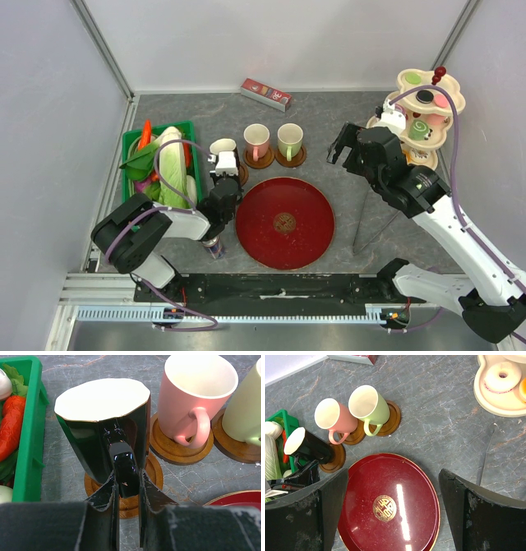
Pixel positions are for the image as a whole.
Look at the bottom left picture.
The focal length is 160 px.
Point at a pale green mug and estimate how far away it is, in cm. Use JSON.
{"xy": [244, 408], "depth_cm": 20.8}
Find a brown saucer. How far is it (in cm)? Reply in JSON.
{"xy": [154, 473], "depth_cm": 22.6}
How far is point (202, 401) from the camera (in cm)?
16.3
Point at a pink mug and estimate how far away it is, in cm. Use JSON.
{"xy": [191, 400], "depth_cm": 16.6}
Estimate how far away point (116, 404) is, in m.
0.124
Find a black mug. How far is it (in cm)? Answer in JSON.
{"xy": [102, 428], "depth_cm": 11.5}
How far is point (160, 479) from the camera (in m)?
0.222
